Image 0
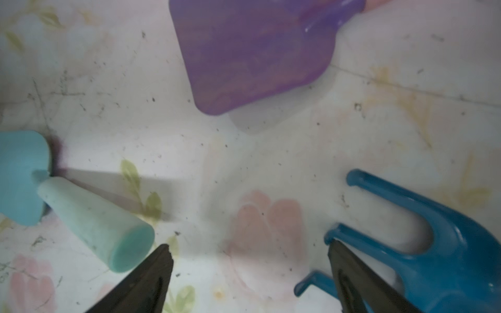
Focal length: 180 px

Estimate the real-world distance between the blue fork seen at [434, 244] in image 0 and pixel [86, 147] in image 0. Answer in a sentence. It comes to 9.4 in.
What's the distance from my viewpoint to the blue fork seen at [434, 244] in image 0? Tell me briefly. Maybe 3.7 in.
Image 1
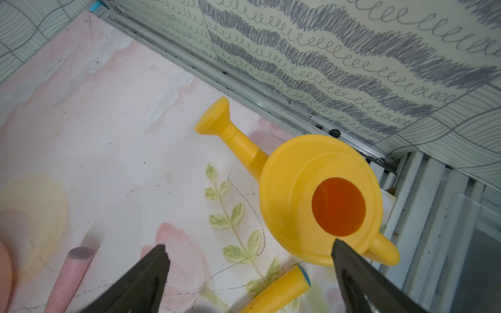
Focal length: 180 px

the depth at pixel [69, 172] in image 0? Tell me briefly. 5.7 in or so.
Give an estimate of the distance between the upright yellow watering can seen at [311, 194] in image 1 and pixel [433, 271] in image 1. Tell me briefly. About 8.6 in.
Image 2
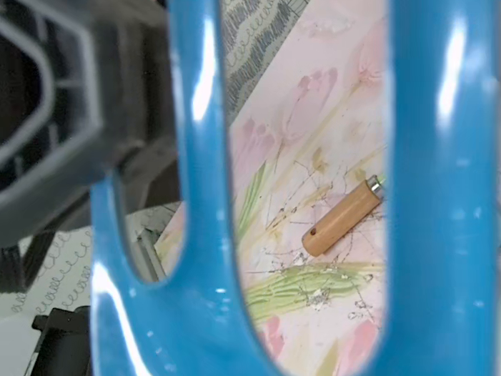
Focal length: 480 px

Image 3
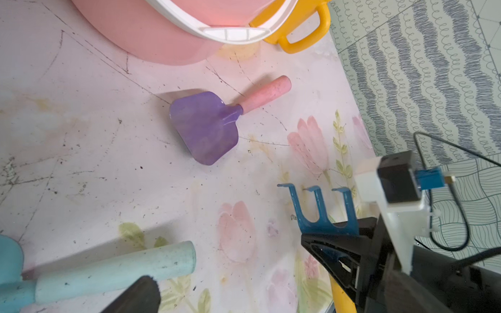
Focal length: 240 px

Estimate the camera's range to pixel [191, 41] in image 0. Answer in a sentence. It's roughly 4.0 in from the lens.
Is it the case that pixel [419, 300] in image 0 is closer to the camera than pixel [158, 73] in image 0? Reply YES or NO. YES
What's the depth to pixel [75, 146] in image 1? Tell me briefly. Around 11.8 in.
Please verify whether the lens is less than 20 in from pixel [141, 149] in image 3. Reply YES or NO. YES
